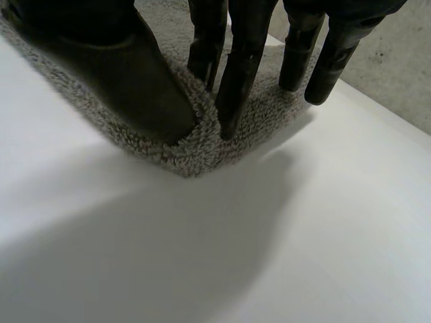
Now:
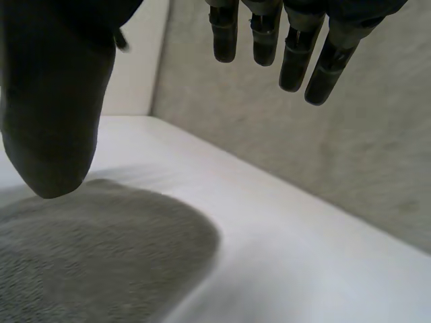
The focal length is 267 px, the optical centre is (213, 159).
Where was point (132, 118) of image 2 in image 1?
out of view
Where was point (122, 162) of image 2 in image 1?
out of view
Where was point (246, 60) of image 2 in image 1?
out of view
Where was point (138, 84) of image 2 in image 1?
out of view
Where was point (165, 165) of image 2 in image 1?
out of view
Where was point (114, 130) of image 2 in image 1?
out of view
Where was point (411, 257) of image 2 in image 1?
[366, 102]
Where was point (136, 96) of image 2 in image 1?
out of view
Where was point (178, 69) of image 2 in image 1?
out of view
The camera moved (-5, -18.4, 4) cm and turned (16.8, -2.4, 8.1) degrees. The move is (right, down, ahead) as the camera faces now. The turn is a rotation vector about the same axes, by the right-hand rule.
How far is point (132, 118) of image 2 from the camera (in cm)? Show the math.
Match in image 1: out of view, so can't triangulate
Depth ≈ 84.7 cm
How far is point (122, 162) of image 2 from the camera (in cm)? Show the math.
Match in image 1: out of view, so can't triangulate
Depth ≈ 55.1 cm
